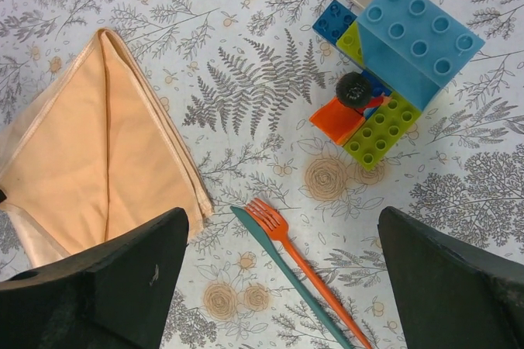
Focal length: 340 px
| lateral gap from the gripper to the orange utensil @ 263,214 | 0.8 in left |
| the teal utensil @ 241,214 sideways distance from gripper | 1.7 in left |
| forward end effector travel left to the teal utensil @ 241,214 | 4.2 in |
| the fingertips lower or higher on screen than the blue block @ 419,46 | lower |
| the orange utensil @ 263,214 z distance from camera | 13.2 in |
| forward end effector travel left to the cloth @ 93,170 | 6.8 in |
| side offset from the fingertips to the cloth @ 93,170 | 8.9 in left |
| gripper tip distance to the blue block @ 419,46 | 4.8 in |
